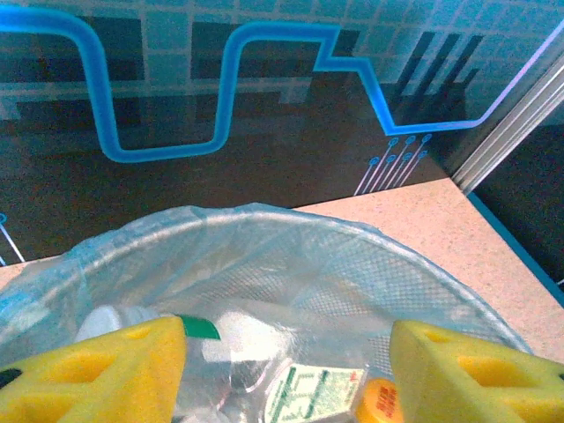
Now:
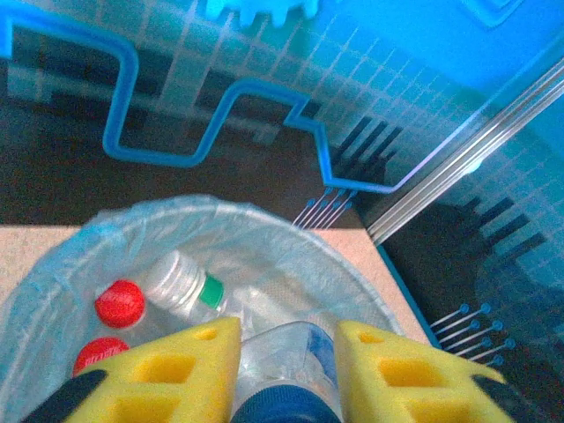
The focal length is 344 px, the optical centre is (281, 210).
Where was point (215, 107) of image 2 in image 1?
[219, 72]
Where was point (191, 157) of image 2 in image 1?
[210, 142]
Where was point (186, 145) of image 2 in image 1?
[199, 130]
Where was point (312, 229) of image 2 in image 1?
[381, 192]
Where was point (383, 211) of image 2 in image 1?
[471, 150]
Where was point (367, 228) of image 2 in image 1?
[452, 176]
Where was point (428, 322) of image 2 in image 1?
[555, 280]
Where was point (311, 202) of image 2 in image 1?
[374, 161]
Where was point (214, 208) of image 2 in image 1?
[202, 223]
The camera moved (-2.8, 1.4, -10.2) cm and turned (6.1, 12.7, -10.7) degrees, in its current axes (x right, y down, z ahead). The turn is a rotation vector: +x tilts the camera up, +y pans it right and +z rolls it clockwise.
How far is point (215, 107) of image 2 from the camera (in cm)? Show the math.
Match in image 1: (219, 72)
Lens distortion: small
Without the rotation = (219, 72) rotated by (-6.1, -12.7, 10.7) degrees = (165, 90)
Parallax in x = 165 - 215 = -50 px
Pixels from centre = 165 - 281 = -116 px
Depth = (focal length * move right - pixels from centre * move ahead) / parallax = (344 * (-2.8) - (-116) * (-10.2)) / (-50) = (-963.2 - 1183.2) / (-50) = -2146.4 / (-50) = 42.9 cm
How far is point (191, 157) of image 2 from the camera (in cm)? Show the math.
Match in image 1: (210, 142)
Lens distortion: small
Without the rotation = (210, 142) rotated by (-6.1, -12.7, 10.7) degrees = (139, 156)
Parallax in x = 139 - 191 = -52 px
Pixels from centre = 139 - 281 = -142 px
Depth = (focal length * move right - pixels from centre * move ahead) / parallax = (344 * (-2.8) - (-142) * (-10.2)) / (-52) = (-963.2 - 1448.4) / (-52) = -2411.6 / (-52) = 46.4 cm
